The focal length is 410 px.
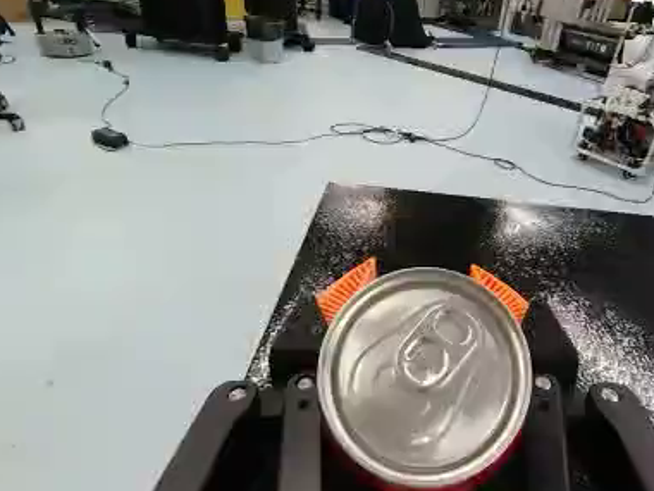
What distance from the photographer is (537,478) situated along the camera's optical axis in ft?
0.31

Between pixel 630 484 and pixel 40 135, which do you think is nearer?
pixel 630 484

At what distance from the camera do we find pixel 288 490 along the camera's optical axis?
0.10 m

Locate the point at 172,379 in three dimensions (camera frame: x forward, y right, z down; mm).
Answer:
(1201, -373, 338)

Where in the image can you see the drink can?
(425, 405)

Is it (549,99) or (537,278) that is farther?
(549,99)

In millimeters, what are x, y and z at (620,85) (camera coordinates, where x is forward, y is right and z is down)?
(2128, 1787, -984)

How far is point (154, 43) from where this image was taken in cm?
433.2

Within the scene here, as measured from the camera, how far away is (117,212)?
186.6 centimetres

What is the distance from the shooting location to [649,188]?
6.994ft

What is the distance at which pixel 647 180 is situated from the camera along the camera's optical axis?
2.23 m

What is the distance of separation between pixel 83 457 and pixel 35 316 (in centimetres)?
53.3

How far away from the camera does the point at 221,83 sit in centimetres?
339.8

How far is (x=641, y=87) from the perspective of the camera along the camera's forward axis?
2.04m

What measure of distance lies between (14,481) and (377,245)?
3.417 feet

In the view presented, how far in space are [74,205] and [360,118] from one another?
5.692ft

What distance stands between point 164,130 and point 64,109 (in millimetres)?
675

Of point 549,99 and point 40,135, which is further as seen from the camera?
point 549,99
